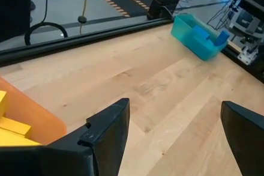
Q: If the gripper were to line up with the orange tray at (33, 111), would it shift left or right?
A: Confirmed: left.
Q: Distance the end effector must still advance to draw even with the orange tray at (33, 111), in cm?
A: 13.2 centimeters ahead.
